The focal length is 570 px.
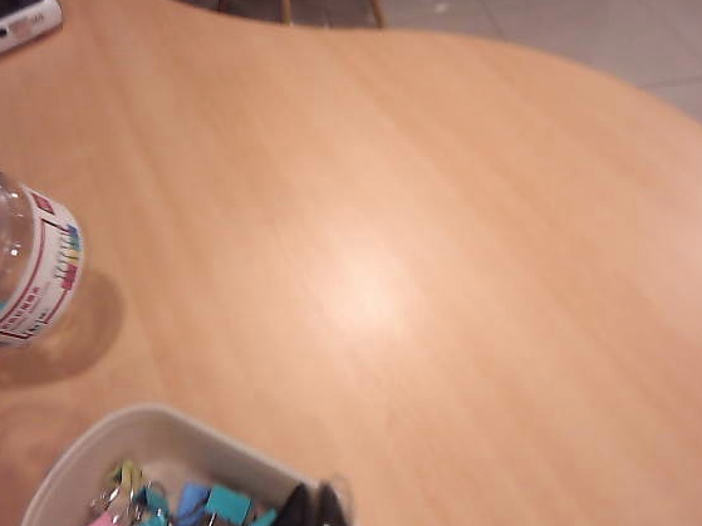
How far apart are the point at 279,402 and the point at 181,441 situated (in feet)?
0.243

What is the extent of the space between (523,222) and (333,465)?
272 millimetres

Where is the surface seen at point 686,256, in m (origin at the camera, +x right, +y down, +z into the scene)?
(0.280, -0.005, 0.475)

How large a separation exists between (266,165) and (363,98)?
0.145 meters

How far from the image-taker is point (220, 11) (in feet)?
7.350

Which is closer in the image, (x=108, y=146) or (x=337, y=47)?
(x=108, y=146)

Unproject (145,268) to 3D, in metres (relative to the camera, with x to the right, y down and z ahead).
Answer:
(-0.178, 0.004, 0.499)

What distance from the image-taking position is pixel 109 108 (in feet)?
2.140

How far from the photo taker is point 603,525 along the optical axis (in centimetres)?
34.7

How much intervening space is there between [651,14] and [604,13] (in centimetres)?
17.2

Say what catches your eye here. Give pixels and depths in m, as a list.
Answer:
- jar (9, 271): 0.312 m

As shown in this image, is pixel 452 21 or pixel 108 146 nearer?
pixel 108 146

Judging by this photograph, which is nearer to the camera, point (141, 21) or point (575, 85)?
point (575, 85)

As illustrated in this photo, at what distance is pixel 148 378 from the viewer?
42.9 cm

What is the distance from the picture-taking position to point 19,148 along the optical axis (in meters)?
0.613

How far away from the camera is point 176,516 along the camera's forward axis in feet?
1.144

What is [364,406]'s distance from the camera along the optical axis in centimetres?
40.5

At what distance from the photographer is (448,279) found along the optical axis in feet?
1.556
